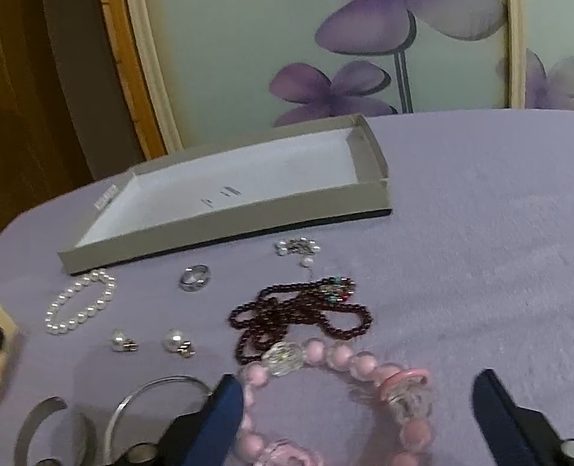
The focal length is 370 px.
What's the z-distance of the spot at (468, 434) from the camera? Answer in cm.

11 centimetres

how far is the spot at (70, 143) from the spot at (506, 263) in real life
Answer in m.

2.07 metres

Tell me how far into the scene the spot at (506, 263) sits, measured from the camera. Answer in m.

0.19 metres

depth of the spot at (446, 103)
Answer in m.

0.76 metres

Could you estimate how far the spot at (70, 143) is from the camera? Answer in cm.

170 centimetres

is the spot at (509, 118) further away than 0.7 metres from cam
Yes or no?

no

